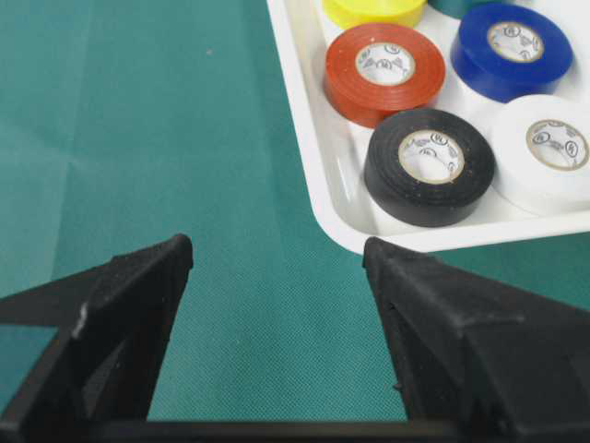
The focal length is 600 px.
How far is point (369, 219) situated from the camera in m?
0.332

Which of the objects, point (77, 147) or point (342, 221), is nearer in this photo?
point (342, 221)

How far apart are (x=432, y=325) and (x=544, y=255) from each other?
251 millimetres

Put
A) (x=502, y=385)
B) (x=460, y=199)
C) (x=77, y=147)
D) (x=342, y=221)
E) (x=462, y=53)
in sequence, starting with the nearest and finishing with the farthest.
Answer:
1. (x=502, y=385)
2. (x=342, y=221)
3. (x=460, y=199)
4. (x=77, y=147)
5. (x=462, y=53)

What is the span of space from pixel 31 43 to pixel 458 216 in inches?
11.49

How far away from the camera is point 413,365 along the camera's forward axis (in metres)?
0.124

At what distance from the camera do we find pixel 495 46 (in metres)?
0.394

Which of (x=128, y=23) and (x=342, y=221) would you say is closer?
(x=342, y=221)

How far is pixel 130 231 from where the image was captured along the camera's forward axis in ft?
1.059

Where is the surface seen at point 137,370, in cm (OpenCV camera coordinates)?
(-3.1, 2.9, 12.2)

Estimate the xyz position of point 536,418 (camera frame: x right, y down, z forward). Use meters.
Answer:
(0.032, 0.025, 0.079)

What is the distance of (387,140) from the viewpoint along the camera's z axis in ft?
1.114

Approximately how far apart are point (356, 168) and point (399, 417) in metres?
0.143

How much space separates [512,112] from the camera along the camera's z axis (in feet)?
1.150

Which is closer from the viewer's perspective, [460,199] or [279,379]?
[279,379]

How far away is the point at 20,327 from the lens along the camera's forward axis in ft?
0.283

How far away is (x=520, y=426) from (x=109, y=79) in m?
0.353

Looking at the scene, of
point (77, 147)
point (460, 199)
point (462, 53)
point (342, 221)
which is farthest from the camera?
point (462, 53)

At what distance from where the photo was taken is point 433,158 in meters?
0.359

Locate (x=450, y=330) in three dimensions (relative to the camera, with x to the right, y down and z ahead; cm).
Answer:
(2.6, 1.6, 9.7)

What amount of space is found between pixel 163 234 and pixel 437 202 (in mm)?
147

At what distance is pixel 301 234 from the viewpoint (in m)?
0.326

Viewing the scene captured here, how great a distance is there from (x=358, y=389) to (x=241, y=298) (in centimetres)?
7.4
